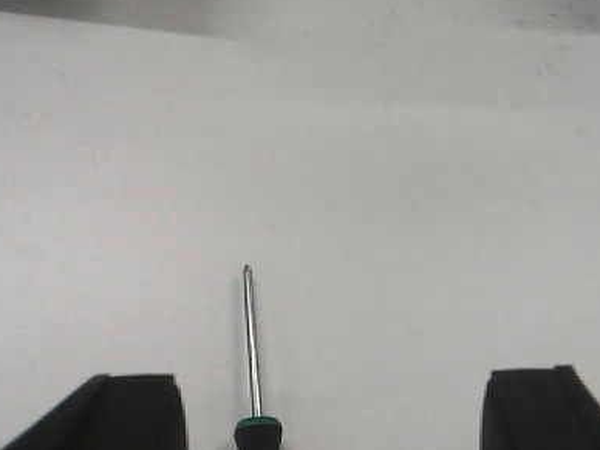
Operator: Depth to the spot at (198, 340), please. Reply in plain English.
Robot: Its depth is about 44.4 centimetres.
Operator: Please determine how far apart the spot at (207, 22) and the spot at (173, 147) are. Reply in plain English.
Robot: Approximately 12.8 centimetres.
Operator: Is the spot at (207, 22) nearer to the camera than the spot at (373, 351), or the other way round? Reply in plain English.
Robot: Going with the spot at (373, 351).
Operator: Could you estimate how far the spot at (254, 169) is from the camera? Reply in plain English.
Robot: Around 51.9 centimetres.
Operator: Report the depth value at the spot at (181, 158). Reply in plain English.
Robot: Roughly 51.8 centimetres.
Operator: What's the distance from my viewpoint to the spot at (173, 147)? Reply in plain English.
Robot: Roughly 52.3 centimetres.
